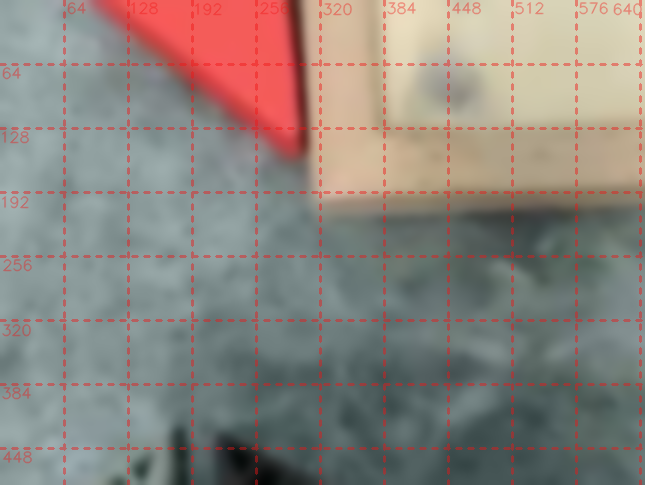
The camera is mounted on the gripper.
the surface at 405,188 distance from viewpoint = 0.14 m
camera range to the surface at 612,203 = 0.14 m
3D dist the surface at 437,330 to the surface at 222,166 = 0.04 m
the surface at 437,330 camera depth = 0.14 m
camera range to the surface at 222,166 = 0.15 m
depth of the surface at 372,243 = 0.15 m
